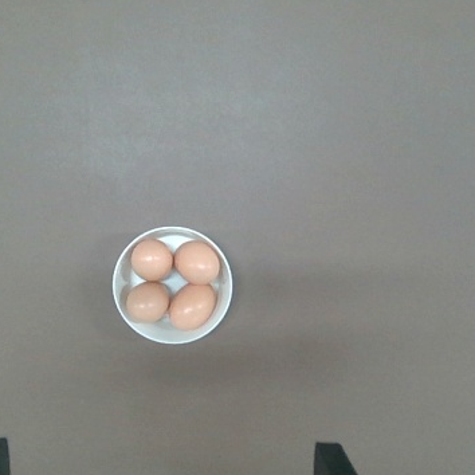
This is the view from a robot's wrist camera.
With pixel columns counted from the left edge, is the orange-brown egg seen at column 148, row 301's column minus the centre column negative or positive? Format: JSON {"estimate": "negative"}
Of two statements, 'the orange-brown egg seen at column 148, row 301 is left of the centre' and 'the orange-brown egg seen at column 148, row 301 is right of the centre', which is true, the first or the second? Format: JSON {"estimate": "the first"}
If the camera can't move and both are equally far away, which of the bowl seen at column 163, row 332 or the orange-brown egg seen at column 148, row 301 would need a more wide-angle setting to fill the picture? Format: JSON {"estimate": "the bowl"}
